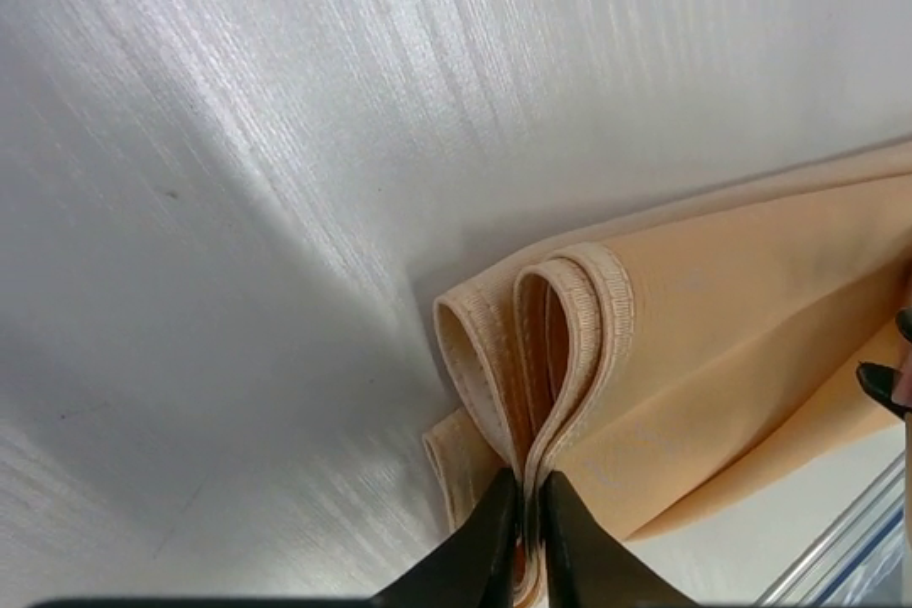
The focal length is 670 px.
Query: How far does the folds seen at x=558, y=333 sit from the gripper fingertips? Tell me briefly.
Result: 36 mm in a straight line.
